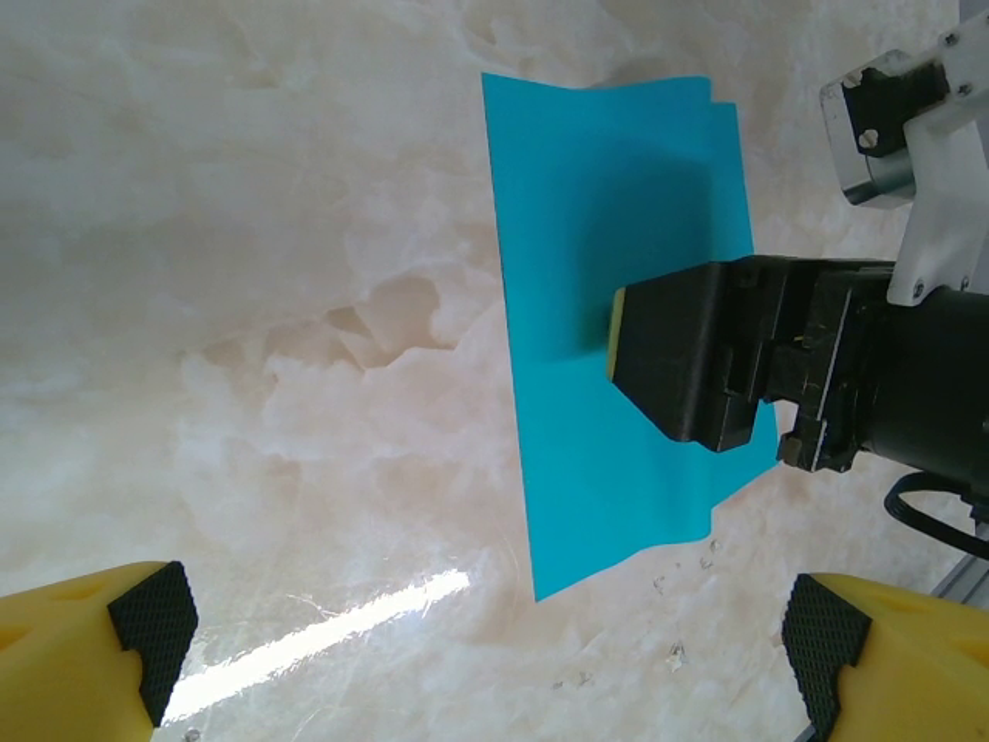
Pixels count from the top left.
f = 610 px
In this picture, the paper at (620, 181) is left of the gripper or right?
Right, that's it.
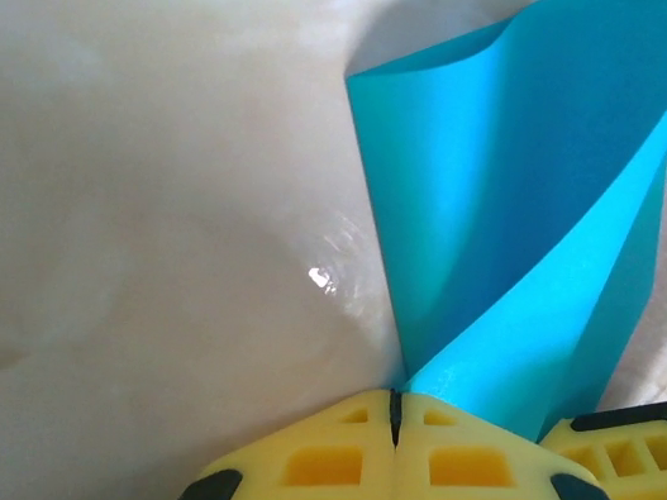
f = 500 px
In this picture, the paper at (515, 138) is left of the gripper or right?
Right, that's it.
